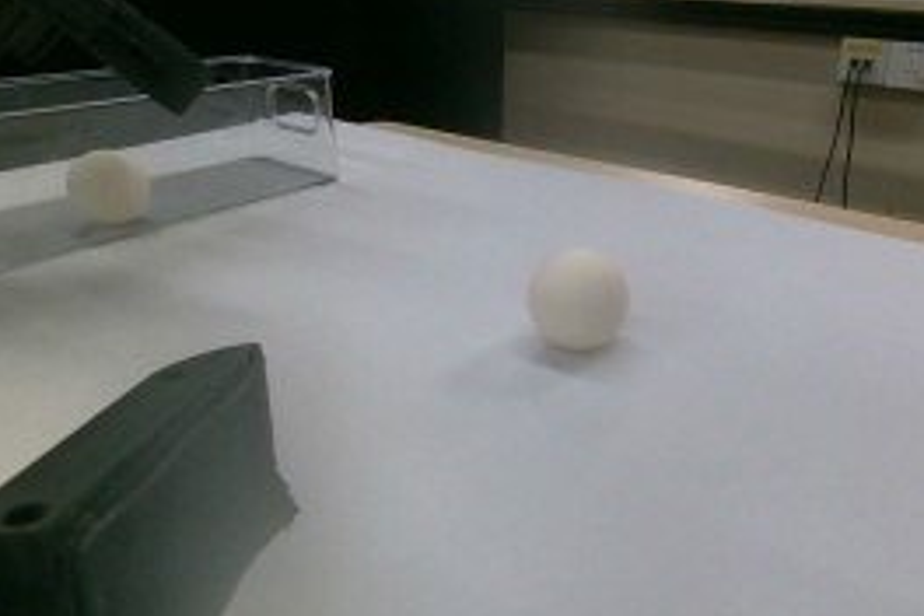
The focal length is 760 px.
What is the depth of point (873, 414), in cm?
26.4
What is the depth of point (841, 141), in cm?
150.3
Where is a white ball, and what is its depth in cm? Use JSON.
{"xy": [579, 285], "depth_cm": 28.3}
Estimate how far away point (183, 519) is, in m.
0.072
